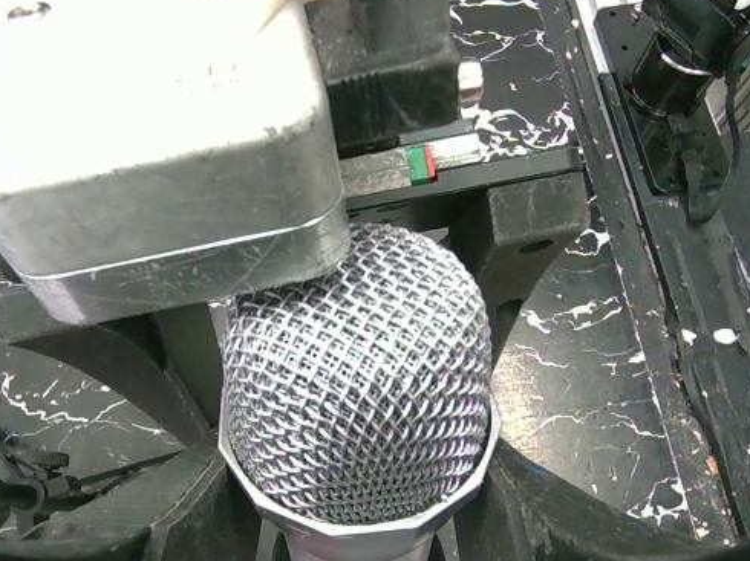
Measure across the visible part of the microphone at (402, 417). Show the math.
True size ~ 4.2 cm
Opposite edges: (251, 499), (490, 370)
Apparent size = sqrt((490 - 251)**2 + (499 - 370)**2) = 272 px
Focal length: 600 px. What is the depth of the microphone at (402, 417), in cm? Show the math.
Distance from the camera = focal length * true size / apparent size = 600 * 4.2 / 272 = 9.3 cm
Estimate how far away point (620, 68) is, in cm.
54.0
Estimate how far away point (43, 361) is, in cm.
47.5
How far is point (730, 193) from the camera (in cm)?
50.6
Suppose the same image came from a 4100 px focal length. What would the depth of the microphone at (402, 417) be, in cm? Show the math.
Distance from the camera = focal length * true size / apparent size = 4100 * 4.2 / 272 = 63.3 cm
